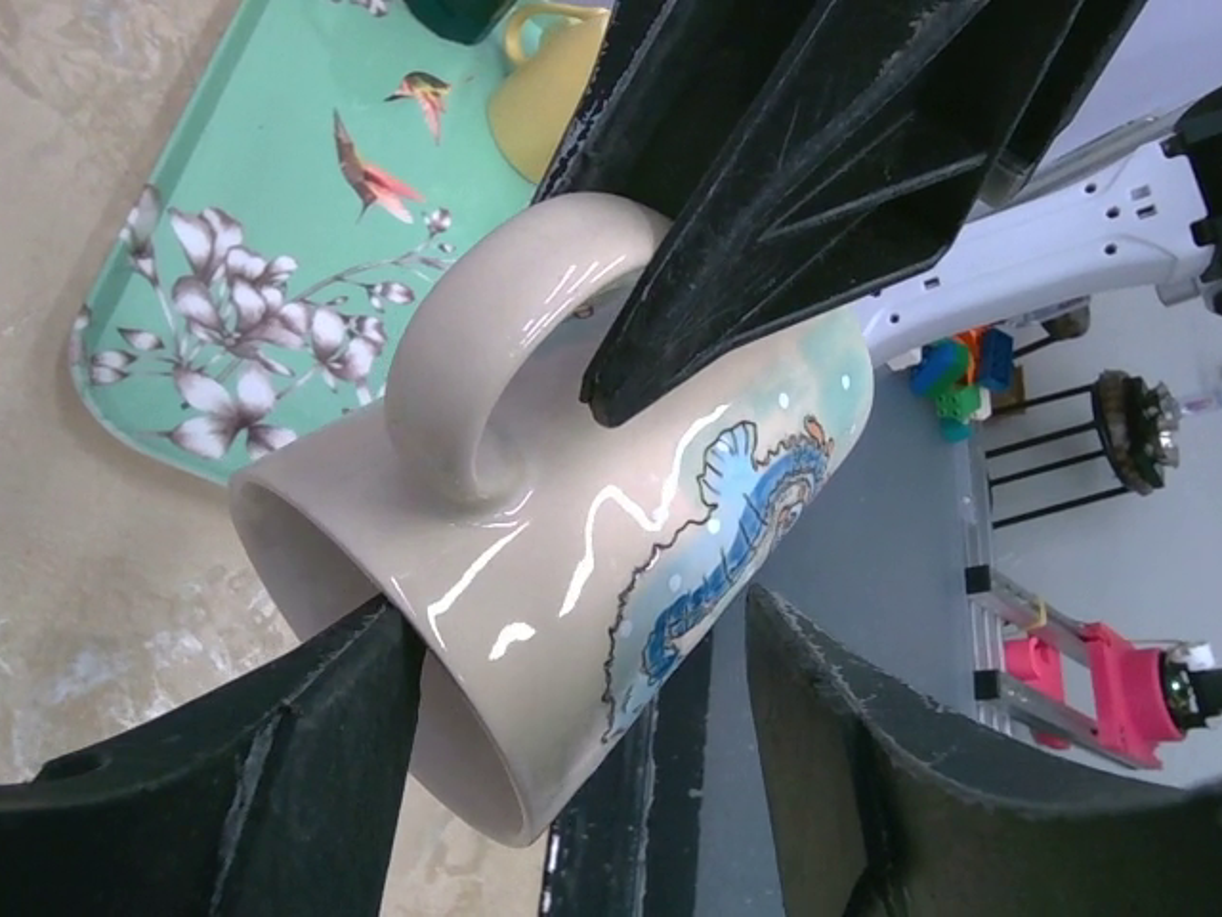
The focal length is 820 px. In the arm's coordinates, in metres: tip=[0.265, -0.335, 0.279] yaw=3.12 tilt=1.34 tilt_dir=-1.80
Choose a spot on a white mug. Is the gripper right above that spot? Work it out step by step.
White mug: at (564, 539)
Where the gripper would land: (585, 600)
Error right in the picture: about -0.014 m
Error up in the picture: about 0.006 m
Picture right, in the arm's axes = (cos(yaw), sin(yaw)) = (cos(3.12), sin(3.12)) = (-1.000, 0.022)
Picture up, in the arm's axes = (-sin(yaw), cos(yaw)) = (-0.022, -1.000)
Move = error right * picture right + error up * picture up = -0.014 * (-1.000, 0.022) + 0.006 * (-0.022, -1.000) = (0.014, -0.006) m
Target = tip + move = (0.265, -0.335) + (0.014, -0.006) = (0.279, -0.341) m
Length of the move = sqrt(0.014^2 + (-0.006)^2) = 0.015 m
Lined up (within 0.02 m)? 0.015 < 0.02, so yes
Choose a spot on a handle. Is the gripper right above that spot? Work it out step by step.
Handle: at (579, 239)
Where the gripper would land: (585, 600)
Error right in the picture: about -0.034 m
Error up in the picture: about 0.038 m
Picture right, in the arm's axes = (cos(yaw), sin(yaw)) = (cos(3.12), sin(3.12)) = (-1.000, 0.022)
Picture up, in the arm's axes = (-sin(yaw), cos(yaw)) = (-0.022, -1.000)
Move = error right * picture right + error up * picture up = -0.034 * (-1.000, 0.022) + 0.038 * (-0.022, -1.000) = (0.033, -0.039) m
Target = tip + move = (0.265, -0.335) + (0.033, -0.039) = (0.298, -0.374) m
Length of the move = sqrt(0.033^2 + (-0.039)^2) = 0.051 m
Lined up (within 0.02 m)? 0.051 >= 0.02, so no
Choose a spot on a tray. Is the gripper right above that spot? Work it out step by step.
Tray: at (333, 180)
Where the gripper would land: (585, 600)
Error right in the picture: about 0.020 m (measured parallel to the ground, though from here the point appears left of the landing spot)
Error up in the picture: about 0.288 m
Picture right, in the arm's axes = (cos(yaw), sin(yaw)) = (cos(3.12), sin(3.12)) = (-1.000, 0.022)
Picture up, in the arm's axes = (-sin(yaw), cos(yaw)) = (-0.022, -1.000)
Move = error right * picture right + error up * picture up = 0.020 * (-1.000, 0.022) + 0.288 * (-0.022, -1.000) = (-0.026, -0.288) m
Target = tip + move = (0.265, -0.335) + (-0.026, -0.288) = (0.239, -0.623) m
Length of the move = sqrt((-0.026)^2 + (-0.288)^2) = 0.289 m
Lined up (within 0.02 m)? 0.289 >= 0.02, so no
